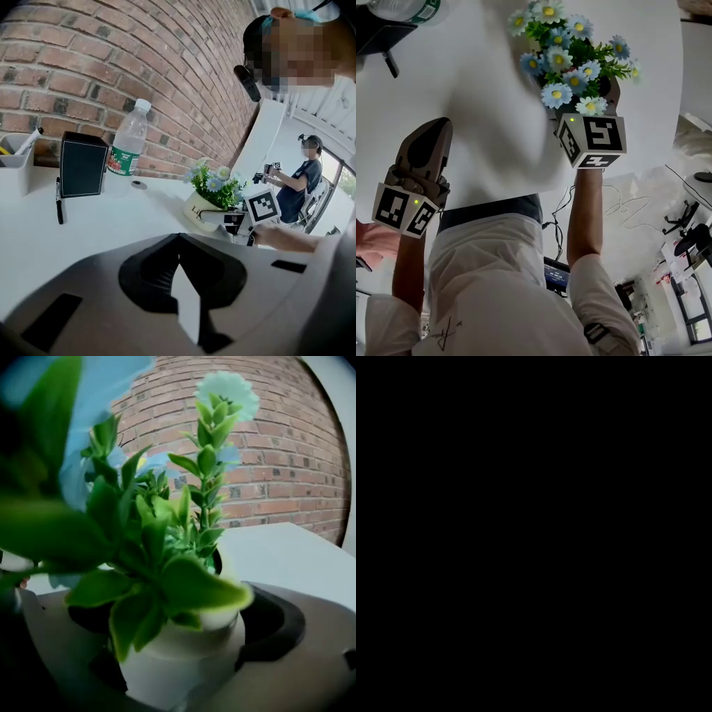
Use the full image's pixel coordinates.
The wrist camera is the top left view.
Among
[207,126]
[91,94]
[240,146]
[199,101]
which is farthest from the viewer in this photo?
[240,146]

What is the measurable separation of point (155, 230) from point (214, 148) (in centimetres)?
70.5

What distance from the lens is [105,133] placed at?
0.27m

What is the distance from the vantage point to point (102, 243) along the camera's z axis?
123mm

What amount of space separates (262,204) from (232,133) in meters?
0.84

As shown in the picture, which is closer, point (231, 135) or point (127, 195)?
point (127, 195)

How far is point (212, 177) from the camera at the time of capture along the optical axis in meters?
0.25

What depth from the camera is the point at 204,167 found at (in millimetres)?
259

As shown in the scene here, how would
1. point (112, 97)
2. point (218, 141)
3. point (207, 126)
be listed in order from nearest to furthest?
point (112, 97)
point (207, 126)
point (218, 141)

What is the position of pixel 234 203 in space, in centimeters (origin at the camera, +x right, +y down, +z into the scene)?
(13.9, 6.3, 24.0)

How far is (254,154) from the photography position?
0.94 m

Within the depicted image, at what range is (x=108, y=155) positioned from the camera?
1.004 feet

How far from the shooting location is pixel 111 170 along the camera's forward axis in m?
0.20

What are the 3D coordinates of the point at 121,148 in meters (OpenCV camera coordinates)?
(-0.111, -0.059, 0.189)

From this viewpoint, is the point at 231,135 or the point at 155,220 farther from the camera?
the point at 231,135

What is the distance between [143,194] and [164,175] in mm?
251

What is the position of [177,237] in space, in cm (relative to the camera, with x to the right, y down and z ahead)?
(0.0, 6.0, 9.7)

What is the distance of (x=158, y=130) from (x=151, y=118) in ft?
0.19

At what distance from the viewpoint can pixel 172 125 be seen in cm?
41.7

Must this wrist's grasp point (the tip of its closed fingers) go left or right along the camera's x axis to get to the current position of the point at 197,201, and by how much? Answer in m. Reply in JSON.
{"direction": "right", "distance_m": 0.046}

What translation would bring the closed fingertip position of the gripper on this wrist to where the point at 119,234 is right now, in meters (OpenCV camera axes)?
(-0.105, 0.043, 0.044)

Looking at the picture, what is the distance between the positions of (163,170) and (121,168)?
12.45 inches

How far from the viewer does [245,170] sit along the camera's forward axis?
39.27 inches

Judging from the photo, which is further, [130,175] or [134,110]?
[130,175]

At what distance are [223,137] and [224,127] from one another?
0.09 m

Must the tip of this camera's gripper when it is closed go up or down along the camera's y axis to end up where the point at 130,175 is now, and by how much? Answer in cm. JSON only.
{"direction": "up", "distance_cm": 6.0}

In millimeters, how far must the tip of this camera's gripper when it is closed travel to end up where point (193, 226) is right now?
176
